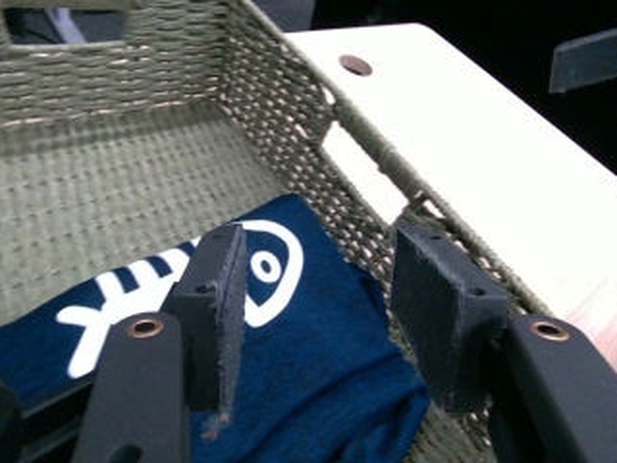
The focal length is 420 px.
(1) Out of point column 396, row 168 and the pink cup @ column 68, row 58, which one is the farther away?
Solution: Not visible.
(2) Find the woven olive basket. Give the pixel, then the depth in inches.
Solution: column 68, row 87, 13 inches
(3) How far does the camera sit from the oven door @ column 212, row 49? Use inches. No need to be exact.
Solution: Not in view.
